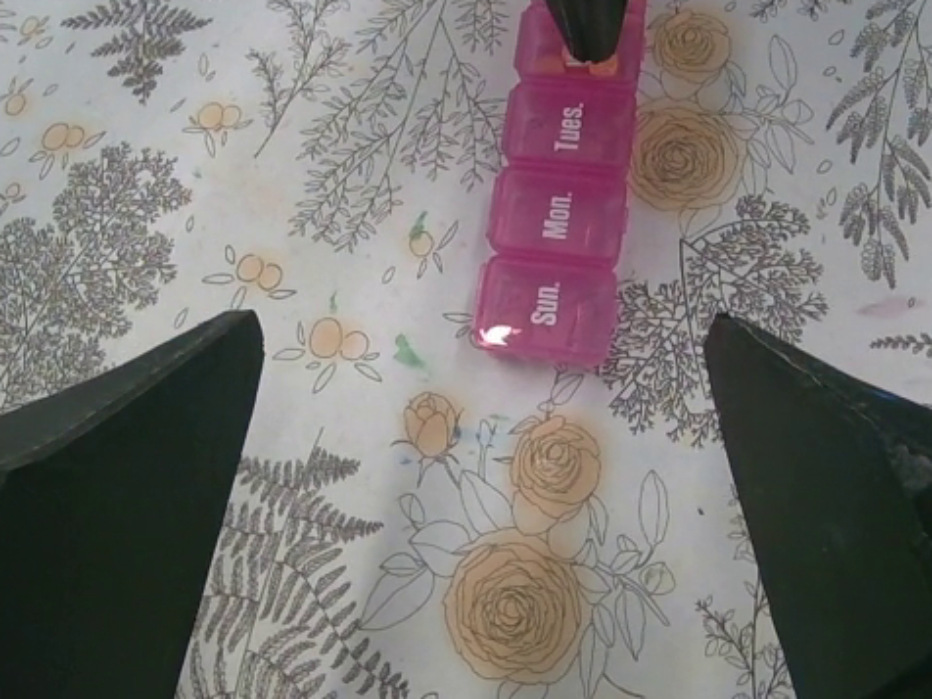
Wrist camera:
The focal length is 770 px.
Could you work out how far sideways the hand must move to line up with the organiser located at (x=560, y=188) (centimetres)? 2.1 cm to the right, more or less.
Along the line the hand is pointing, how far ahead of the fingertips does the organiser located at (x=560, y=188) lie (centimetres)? About 7.6 cm along the axis.
